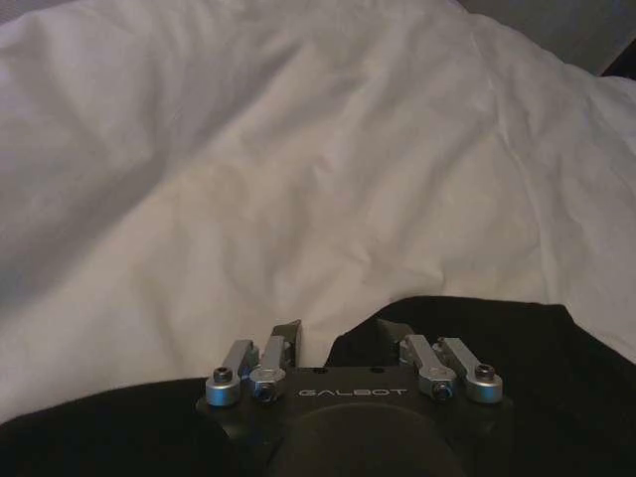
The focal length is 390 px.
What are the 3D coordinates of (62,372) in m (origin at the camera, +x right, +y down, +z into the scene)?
(-0.106, 0.052, 0.161)

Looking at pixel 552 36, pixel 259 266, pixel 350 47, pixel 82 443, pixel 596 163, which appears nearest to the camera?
pixel 82 443

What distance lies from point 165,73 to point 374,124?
0.204 meters

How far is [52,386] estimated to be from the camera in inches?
6.17

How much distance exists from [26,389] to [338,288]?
15.4 cm

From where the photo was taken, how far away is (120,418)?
153mm

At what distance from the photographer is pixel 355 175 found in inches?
13.43

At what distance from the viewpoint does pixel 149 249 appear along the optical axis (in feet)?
0.711

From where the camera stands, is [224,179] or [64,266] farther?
[224,179]

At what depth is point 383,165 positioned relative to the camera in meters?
0.363

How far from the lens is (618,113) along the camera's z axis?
34.81 inches

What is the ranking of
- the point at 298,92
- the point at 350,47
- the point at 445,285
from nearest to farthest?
the point at 445,285
the point at 298,92
the point at 350,47

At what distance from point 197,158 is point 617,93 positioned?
1212 mm

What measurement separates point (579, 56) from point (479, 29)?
259.4cm

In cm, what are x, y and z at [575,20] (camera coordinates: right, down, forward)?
(177.7, -156.7, 270.6)

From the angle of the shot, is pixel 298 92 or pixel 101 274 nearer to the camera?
pixel 101 274

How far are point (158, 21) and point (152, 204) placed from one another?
17.3 centimetres

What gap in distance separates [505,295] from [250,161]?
0.224 meters

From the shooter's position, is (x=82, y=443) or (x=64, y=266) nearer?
(x=82, y=443)

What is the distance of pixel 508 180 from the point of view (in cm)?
41.9

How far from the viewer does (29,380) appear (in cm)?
15.4

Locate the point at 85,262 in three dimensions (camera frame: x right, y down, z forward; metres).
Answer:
(-0.121, 0.009, 0.202)

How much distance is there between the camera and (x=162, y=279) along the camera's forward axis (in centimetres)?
20.6
